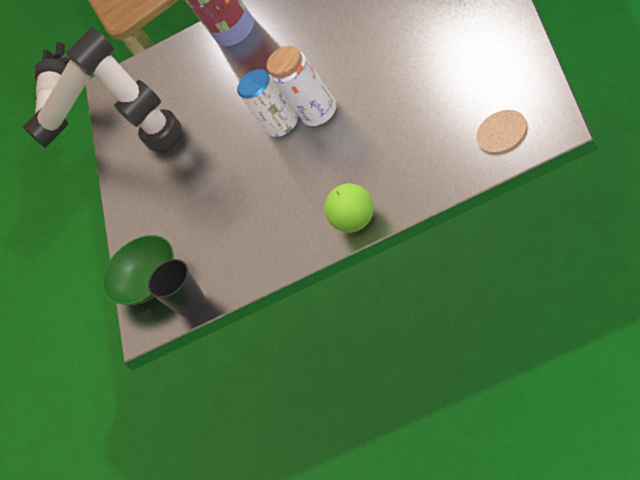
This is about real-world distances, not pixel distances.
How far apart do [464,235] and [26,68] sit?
1.631 metres

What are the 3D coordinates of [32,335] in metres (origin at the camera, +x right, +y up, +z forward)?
(-0.697, -0.231, 4.126)

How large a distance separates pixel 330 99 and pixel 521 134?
1.292ft

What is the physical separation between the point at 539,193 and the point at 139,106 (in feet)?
3.168

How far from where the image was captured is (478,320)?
11.628ft

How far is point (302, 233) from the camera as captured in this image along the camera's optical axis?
2.945 metres

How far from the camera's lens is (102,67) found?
311.4 cm

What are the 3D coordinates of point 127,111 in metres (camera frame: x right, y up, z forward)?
(-0.357, 0.238, 3.155)

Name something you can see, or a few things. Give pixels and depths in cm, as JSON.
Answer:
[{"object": "can", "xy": [267, 103], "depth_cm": 304.2}, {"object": "jar", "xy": [301, 85], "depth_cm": 299.9}]

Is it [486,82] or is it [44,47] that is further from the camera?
[44,47]

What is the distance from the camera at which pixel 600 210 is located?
140.44 inches

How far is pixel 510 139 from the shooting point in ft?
9.347

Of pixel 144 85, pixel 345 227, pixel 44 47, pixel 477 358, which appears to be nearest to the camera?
pixel 345 227

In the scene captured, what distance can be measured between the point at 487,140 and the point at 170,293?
608 mm

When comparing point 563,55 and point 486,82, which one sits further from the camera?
point 563,55

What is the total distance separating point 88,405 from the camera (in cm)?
390.7

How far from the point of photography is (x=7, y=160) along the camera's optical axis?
4566 mm

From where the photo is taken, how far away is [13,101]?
185.26 inches
